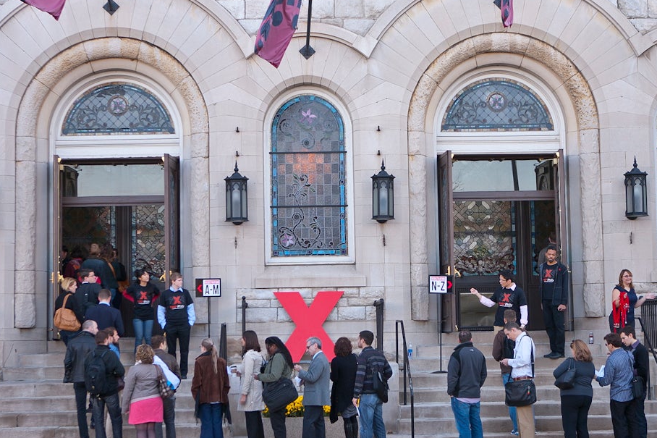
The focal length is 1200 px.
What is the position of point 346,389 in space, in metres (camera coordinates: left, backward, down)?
(-0.22, -15.02, 2.13)

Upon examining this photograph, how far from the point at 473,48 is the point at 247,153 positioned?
3.95 m

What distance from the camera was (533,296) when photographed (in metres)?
20.7

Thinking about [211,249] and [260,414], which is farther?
[211,249]

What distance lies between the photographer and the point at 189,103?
18881 mm

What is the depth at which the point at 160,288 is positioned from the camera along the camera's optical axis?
1905 cm

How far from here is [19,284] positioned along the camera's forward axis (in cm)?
1840

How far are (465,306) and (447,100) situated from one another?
11.6ft

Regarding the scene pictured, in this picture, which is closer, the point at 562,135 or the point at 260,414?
the point at 260,414

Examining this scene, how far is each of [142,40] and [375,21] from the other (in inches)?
144

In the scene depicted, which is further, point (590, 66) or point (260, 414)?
point (590, 66)

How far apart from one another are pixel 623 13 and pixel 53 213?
9.50 meters

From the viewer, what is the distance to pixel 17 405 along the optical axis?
16.7 m

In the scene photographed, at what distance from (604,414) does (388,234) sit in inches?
171

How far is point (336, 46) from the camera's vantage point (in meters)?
18.7

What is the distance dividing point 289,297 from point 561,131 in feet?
17.0

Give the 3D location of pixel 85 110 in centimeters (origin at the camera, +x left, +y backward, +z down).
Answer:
(391, -1938, -175)

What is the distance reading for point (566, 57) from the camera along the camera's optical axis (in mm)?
18910

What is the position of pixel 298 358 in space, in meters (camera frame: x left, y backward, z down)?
(0.45, -18.25, 2.12)

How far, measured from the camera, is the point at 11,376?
58.0 ft

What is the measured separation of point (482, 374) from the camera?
14.5 metres
